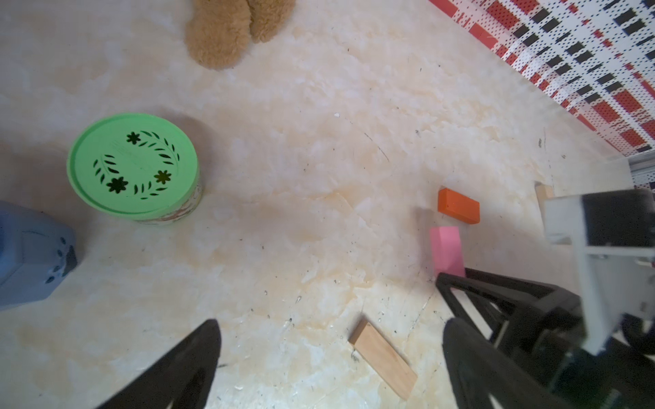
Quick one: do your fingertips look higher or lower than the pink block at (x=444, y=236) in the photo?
In the photo, the fingertips appear lower than the pink block at (x=444, y=236).

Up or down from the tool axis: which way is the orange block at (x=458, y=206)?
For pointing at the orange block at (x=458, y=206), the required vertical shift in the tool frame is down.

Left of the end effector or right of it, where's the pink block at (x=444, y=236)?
Horizontally, the pink block at (x=444, y=236) is offset from the gripper to the right.

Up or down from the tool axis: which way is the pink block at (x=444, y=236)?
To aim directly at the pink block at (x=444, y=236), the end effector must shift, in its own frame, down.

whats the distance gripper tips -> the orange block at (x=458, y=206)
The Euclidean distance from the gripper fingertips to the orange block at (x=458, y=206) is 10.7 inches.

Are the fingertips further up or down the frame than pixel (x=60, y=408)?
The fingertips are further up in the frame.

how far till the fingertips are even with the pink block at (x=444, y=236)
Counting only the direction the gripper points, the pink block at (x=444, y=236) is ahead of the jaw tips by 5.2 inches.

